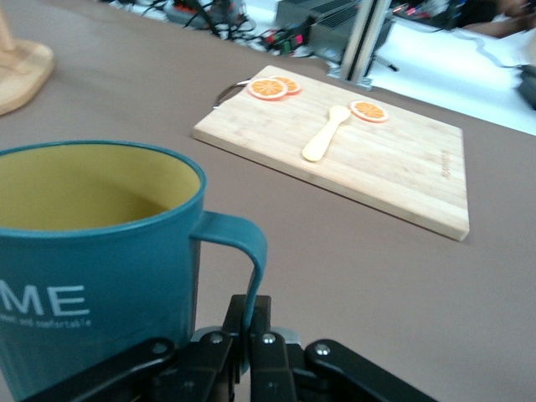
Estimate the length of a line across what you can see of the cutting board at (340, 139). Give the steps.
True size: about 31.9 cm
Edges: (233, 97), (464, 187)
Size in pixels = sqrt((464 - 233)^2 + (187 - 97)^2) = 248 px
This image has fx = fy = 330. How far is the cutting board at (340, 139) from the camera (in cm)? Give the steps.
Depth = focal length * true size / size in pixels = 330 * 31.9 / 248 = 42.4 cm
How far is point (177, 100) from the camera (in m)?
0.456
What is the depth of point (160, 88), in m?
0.471
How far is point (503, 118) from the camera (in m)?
0.605
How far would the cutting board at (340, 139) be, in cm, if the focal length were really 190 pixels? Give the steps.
Depth = focal length * true size / size in pixels = 190 * 31.9 / 248 = 24.4 cm
